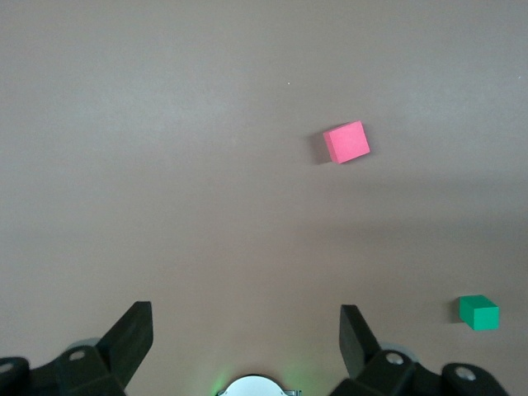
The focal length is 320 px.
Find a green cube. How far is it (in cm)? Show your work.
Position in the image: (478, 312)
Edge pixels: (478, 294), (478, 330)
Apparent size = 330 − 294 = 36 px
Physical size ≈ 7.3 cm
Distance = focal length × physical size / apparent size = 320 × 7.3 / 36 = 64.9 cm
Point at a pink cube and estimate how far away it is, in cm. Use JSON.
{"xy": [346, 143], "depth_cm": 56.3}
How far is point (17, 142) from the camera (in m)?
0.62
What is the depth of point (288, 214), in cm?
64.8
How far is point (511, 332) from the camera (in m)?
0.70
